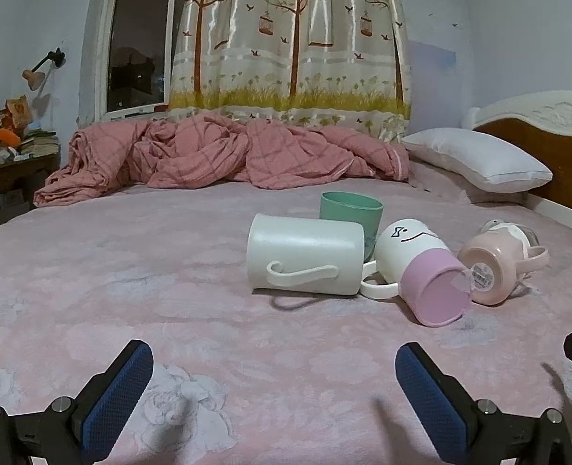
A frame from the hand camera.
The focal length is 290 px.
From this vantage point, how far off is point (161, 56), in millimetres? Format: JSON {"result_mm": 1340}
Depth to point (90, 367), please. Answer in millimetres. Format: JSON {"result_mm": 157}
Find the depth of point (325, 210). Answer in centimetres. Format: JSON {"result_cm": 38.9}
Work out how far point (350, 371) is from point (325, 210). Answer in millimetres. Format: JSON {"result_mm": 246}
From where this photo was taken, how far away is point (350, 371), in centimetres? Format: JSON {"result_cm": 17.5}
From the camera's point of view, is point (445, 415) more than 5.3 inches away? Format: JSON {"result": false}
